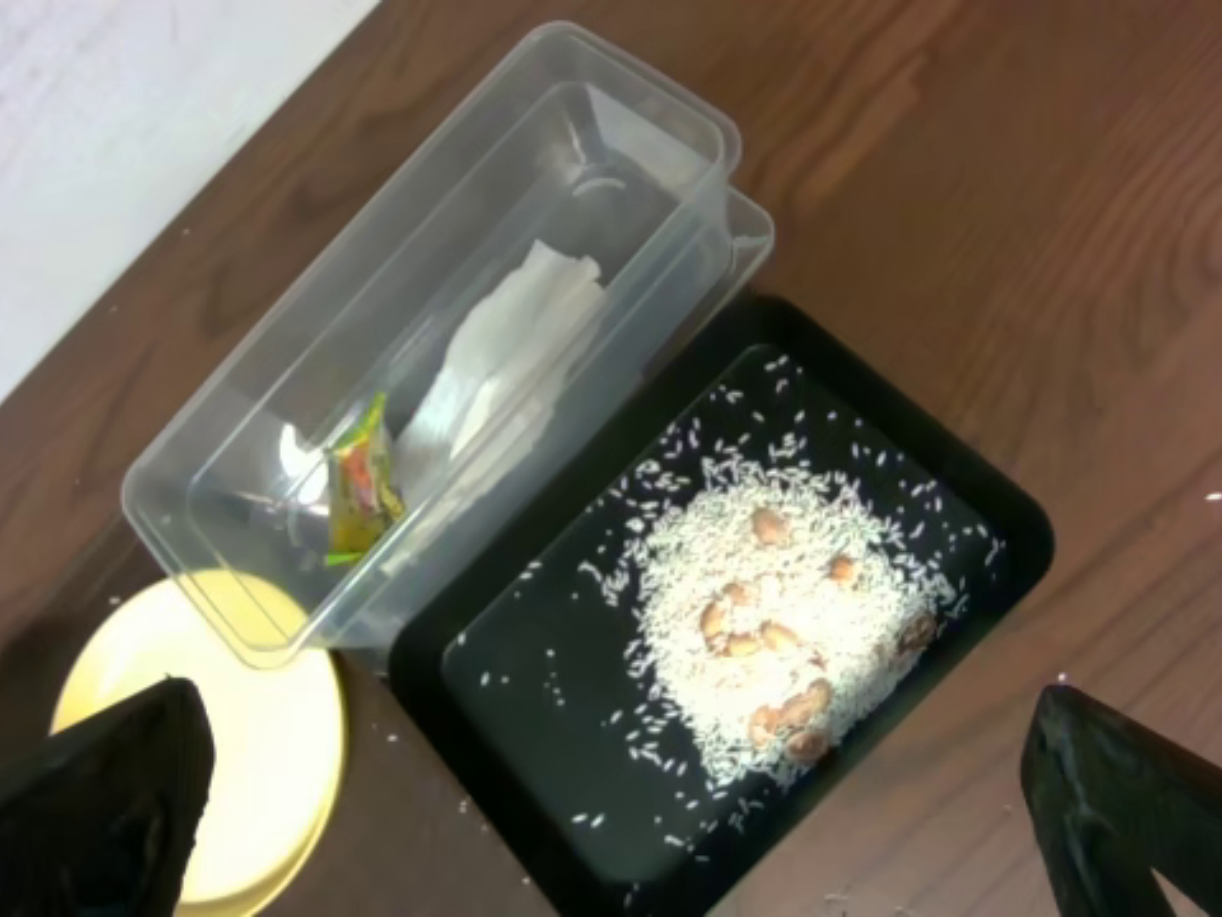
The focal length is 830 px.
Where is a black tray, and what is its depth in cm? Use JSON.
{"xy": [515, 683], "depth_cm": 42.2}
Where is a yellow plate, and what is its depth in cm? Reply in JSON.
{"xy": [276, 714], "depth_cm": 44.6}
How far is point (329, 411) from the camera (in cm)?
45.8
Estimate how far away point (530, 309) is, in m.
0.452
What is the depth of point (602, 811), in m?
0.395
